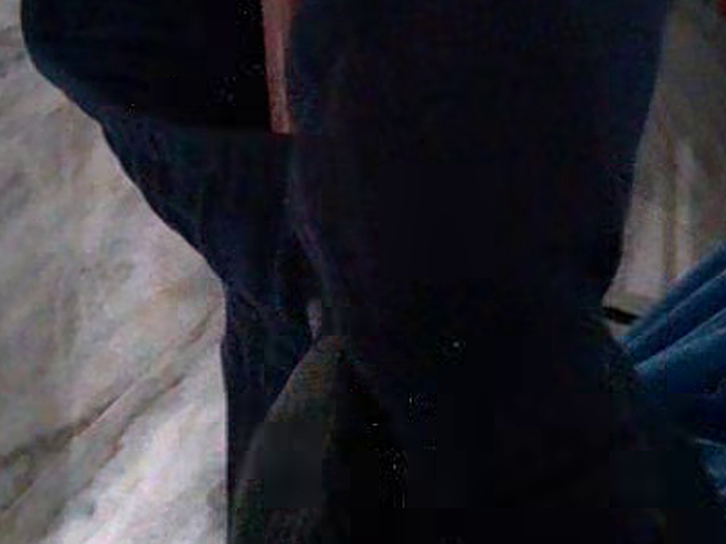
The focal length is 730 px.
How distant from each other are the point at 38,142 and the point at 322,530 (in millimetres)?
907

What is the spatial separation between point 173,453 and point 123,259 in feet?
0.738

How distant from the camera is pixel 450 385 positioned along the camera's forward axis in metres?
0.061

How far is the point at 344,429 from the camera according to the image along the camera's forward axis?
0.065m

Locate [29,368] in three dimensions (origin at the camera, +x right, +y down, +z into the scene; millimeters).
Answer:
(-342, 99, 763)

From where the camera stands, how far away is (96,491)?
72.9 centimetres

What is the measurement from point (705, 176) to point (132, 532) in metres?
0.870

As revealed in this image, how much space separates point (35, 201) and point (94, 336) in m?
0.179

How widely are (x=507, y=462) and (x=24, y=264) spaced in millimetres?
838

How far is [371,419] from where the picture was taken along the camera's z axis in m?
0.065

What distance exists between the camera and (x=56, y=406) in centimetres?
75.3

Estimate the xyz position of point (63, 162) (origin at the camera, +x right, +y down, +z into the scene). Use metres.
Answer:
(-0.351, -0.130, 0.862)

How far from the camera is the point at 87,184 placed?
0.857 meters

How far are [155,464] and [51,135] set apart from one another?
16.18 inches

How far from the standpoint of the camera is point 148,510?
0.730 m

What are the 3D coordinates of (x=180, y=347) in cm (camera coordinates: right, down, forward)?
(-19.6, 8.1, 80.1)

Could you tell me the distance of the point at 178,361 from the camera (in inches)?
31.30

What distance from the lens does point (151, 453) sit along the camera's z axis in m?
0.753
